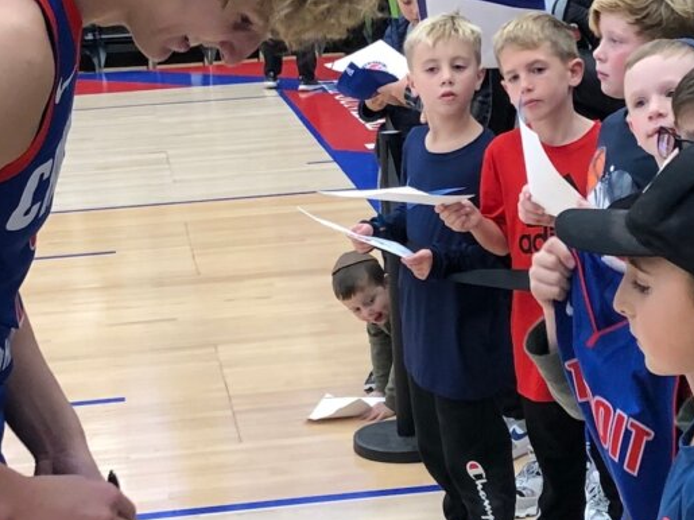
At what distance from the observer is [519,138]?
3.22 m

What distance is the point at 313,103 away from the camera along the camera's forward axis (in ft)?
33.6

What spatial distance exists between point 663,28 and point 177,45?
1.76 meters

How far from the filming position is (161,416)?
464 cm

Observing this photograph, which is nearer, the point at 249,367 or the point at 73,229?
the point at 249,367

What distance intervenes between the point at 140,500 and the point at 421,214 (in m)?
1.21

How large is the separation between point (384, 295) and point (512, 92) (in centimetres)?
121

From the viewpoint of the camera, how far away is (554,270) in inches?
92.2

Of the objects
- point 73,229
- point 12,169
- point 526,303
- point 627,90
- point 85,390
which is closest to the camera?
point 12,169

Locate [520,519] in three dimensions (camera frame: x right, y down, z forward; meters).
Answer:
(0.45, 0.68, 3.84)

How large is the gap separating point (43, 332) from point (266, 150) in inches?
134

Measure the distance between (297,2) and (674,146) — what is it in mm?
1201

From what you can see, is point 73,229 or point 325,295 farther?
point 73,229

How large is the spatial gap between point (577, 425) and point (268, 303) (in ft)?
9.16

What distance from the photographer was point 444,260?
3280 mm

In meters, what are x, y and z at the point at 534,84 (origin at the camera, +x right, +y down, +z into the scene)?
(0.40, -0.38, 3.12)

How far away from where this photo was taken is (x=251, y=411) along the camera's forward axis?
466cm

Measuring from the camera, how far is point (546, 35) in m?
3.10

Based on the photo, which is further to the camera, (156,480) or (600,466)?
(156,480)

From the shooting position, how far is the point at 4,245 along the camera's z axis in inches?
54.6

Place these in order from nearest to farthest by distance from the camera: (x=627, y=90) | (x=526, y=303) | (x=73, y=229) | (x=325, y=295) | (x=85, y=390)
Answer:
(x=627, y=90)
(x=526, y=303)
(x=85, y=390)
(x=325, y=295)
(x=73, y=229)

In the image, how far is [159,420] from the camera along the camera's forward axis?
15.1 feet

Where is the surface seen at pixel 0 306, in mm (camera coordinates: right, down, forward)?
(-345, 46, 1439)
